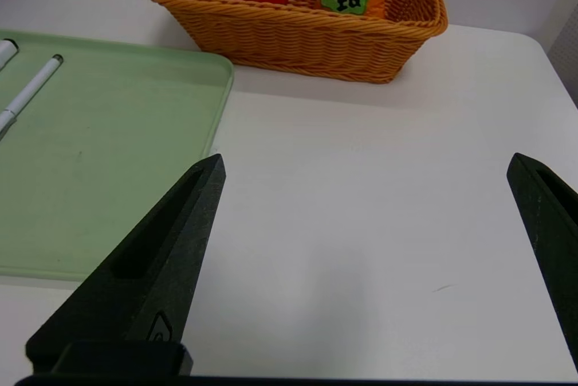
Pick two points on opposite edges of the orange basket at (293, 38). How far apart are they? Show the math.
Physical span ≈ 26.0 cm
Opposite edges: (184, 28), (445, 28)
Apparent span = 445 − 184 = 261 px
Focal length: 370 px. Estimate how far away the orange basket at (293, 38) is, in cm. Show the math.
Distance from the camera = focal length × physical span / apparent span = 370 × 26.0 / 261 = 36.9 cm
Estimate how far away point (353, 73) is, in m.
0.416
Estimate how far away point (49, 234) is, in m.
0.264
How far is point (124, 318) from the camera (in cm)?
6.6
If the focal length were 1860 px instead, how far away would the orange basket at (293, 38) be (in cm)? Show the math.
Distance from the camera = focal length × physical span / apparent span = 1860 × 26.0 / 261 = 185.3 cm
